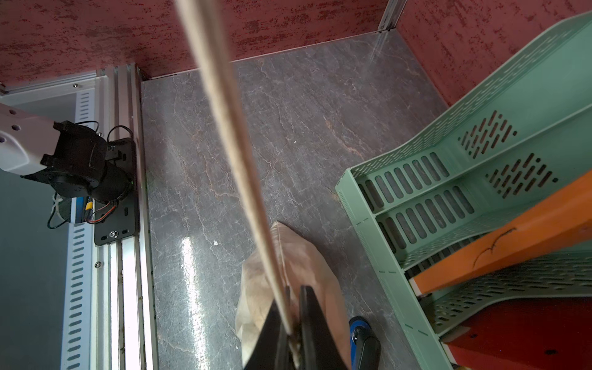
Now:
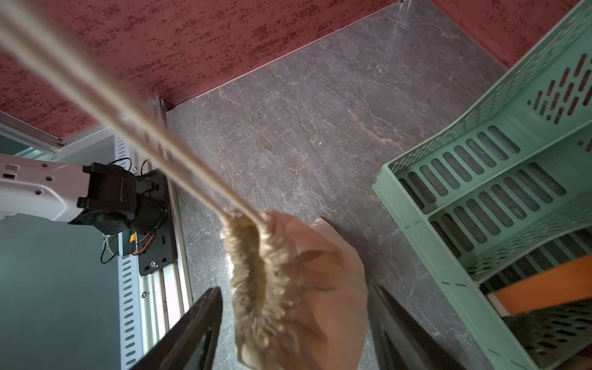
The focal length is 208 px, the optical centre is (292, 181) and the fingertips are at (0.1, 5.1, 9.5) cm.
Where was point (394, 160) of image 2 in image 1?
[356, 166]
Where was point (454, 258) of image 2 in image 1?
[390, 251]
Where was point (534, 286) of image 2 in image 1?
[438, 269]
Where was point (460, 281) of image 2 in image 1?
[392, 269]
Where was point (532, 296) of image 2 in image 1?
[435, 277]
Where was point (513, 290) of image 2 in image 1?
[425, 274]
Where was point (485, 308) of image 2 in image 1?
[406, 290]
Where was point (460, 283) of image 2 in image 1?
[392, 271]
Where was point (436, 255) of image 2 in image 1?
[378, 248]
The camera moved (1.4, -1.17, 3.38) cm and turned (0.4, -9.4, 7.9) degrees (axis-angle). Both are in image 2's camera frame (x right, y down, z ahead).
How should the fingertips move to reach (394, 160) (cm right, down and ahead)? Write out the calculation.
In image 1: (356, 166)
Lens distortion: small
With the camera's turn undone = (356, 166) rotated by (-0.4, 9.4, -7.9) degrees = (393, 155)
Parallax in y = 155 - 160 = -5 px, too small to triangulate
Depth by eye ≈ 29.2 cm
Right of the camera ≈ 14.4 cm
Down from the camera ≈ -2.7 cm
Offset = (right, down, depth) - fingertips = (14.4, -2.7, 29.2) - (0.1, 5.1, 9.5) = (14.3, -7.8, 19.7) cm
Between the fingers? no
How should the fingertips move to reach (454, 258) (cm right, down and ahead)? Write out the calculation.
In image 1: (390, 251)
Lens distortion: small, but non-square pixels can throw off triangulation
Depth by eye ≈ 24.1 cm
Right of the camera ≈ 18.9 cm
Down from the camera ≈ 8.4 cm
Offset = (right, down, depth) - fingertips = (18.9, 8.4, 24.1) - (0.1, 5.1, 9.5) = (18.8, 3.3, 14.6) cm
Between the fingers? no
